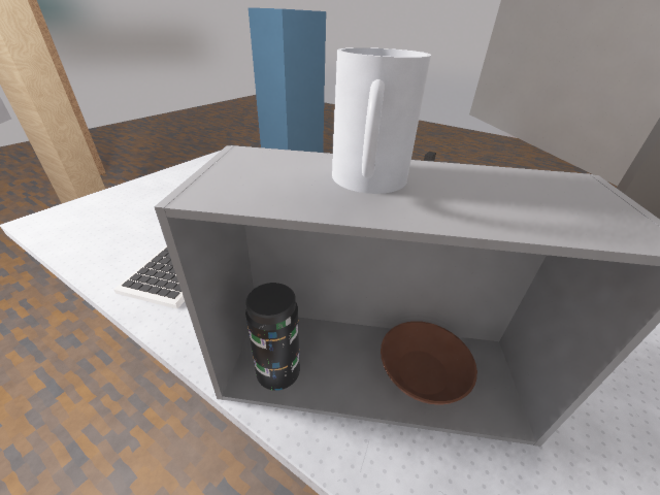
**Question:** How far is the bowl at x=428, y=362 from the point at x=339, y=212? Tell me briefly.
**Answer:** Around 32.5 centimeters, point to point.

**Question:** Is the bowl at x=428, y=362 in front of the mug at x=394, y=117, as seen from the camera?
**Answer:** No.

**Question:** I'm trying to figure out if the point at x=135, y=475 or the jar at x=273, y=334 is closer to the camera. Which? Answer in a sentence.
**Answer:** The jar at x=273, y=334 is closer.

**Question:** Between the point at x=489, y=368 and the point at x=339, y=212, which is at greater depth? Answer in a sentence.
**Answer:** The point at x=489, y=368 is more distant.

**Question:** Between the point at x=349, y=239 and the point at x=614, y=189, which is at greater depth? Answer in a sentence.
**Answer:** The more distant is the point at x=349, y=239.

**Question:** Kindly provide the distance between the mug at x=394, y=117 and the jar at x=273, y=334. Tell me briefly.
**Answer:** Estimated: 25.8 centimeters.

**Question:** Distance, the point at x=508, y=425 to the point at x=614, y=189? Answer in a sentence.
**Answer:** They're about 30.6 centimeters apart.

